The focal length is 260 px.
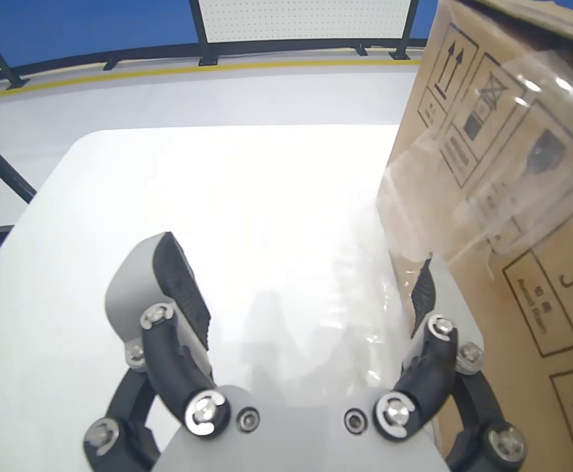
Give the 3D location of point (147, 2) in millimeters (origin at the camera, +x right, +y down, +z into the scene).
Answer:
(-913, -1521, 1635)

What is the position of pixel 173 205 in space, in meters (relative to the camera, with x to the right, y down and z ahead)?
(-0.112, -0.030, 0.261)

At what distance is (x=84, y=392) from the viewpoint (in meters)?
0.168

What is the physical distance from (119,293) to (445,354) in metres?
0.100

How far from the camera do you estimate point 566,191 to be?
0.066m

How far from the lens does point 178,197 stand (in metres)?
0.268

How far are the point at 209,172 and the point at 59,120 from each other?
1885mm

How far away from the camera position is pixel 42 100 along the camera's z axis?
168.1 cm

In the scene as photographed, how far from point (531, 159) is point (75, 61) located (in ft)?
9.033

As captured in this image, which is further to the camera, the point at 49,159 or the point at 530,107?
the point at 49,159

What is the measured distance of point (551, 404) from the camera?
67mm

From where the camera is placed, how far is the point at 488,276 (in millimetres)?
100

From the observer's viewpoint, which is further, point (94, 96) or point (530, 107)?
point (94, 96)

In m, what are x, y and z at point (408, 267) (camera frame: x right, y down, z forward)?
(0.088, 0.023, 0.180)

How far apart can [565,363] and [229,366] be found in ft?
0.563

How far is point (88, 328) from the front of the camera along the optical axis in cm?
19.3

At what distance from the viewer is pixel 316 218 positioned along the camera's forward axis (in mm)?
244

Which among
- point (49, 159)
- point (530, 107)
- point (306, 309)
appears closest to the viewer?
point (530, 107)

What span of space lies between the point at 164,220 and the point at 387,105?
1.700 metres

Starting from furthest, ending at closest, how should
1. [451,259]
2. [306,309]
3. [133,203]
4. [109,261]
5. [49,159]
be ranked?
[49,159]
[133,203]
[109,261]
[306,309]
[451,259]

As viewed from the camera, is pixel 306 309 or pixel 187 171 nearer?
pixel 306 309

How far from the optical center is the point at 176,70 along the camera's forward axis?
1855mm

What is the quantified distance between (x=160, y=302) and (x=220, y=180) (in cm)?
21.5
